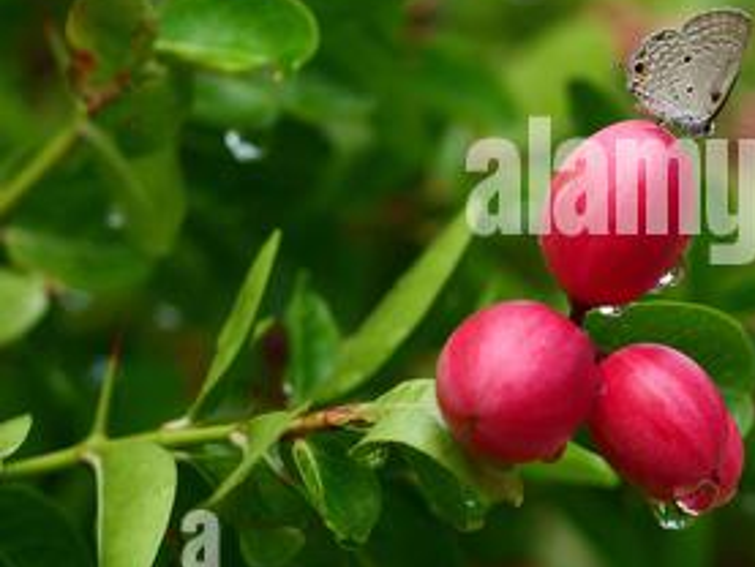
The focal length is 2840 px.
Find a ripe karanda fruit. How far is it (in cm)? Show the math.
Position in the image: (620, 213)
Endpoints: (581, 306), (655, 124)
Span in the image = sqrt((655 - 581)**2 + (306 - 124)**2) = 196 px
Real span ~ 2.0 cm
Distance = focal length * real span / span in the image = 2840 * 2.0 / 196 = 29.0 cm
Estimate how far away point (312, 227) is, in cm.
42.5
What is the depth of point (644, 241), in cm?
29.3
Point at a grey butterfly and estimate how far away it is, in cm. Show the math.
Position in the image: (690, 69)
Endpoints: (647, 113), (742, 12)
Span in the image = sqrt((742 - 647)**2 + (113 - 12)**2) = 139 px
Real span ~ 1.5 cm
Distance = focal length * real span / span in the image = 2840 * 1.5 / 139 = 30.6 cm
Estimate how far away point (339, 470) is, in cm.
30.7
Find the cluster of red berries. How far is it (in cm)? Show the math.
Position in the image: (560, 363)
Endpoints: (606, 459), (609, 126)
Span in the image = sqrt((609 - 606)**2 + (459 - 126)**2) = 333 px
Real span ~ 3.4 cm
Distance = focal length * real span / span in the image = 2840 * 3.4 / 333 = 29.0 cm
